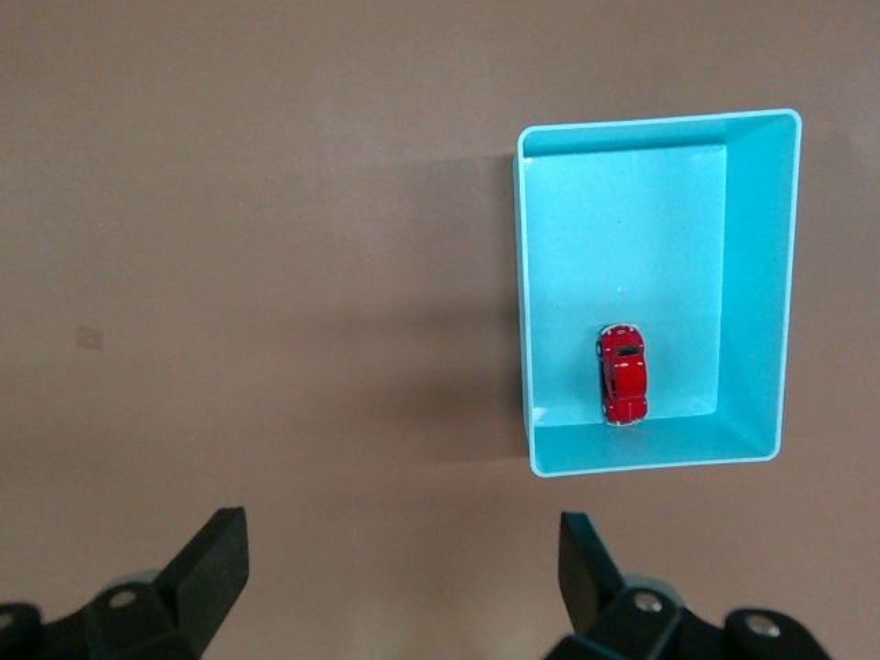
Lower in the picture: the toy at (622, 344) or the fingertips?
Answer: the fingertips
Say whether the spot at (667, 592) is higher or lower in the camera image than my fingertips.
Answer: lower
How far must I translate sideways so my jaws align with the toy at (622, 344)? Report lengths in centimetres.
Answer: 20.2 centimetres right
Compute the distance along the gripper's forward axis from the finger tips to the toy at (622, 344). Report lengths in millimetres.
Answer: 395 millimetres
